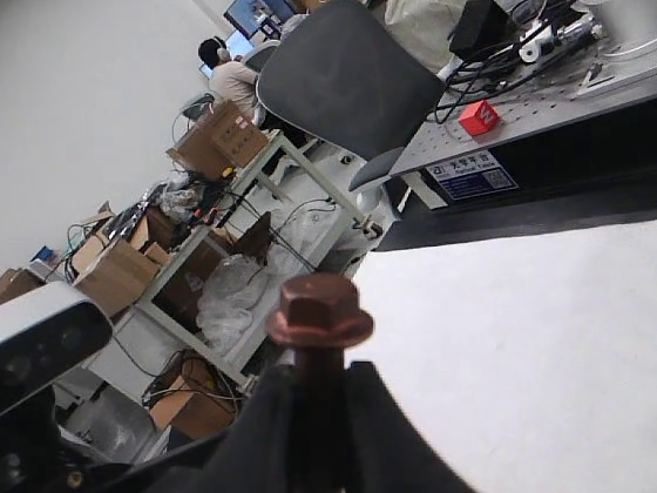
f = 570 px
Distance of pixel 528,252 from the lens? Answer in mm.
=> Roughly 588 mm.
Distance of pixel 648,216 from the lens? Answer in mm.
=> Roughly 524 mm.
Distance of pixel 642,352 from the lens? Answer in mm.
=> Roughly 428 mm.
